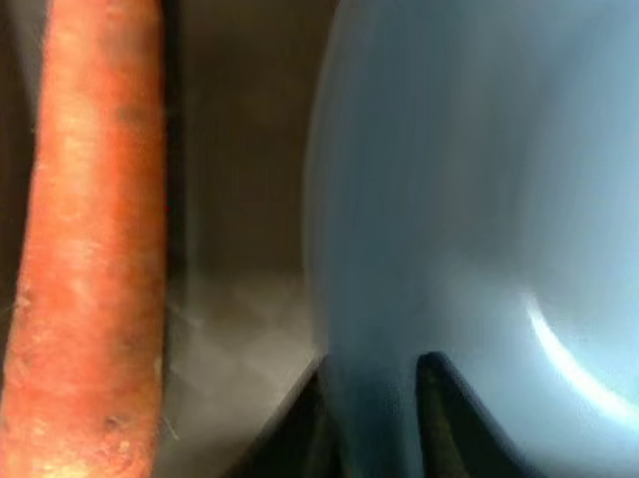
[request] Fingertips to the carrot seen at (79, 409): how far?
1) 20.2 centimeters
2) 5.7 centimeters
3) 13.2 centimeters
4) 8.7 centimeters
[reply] 2
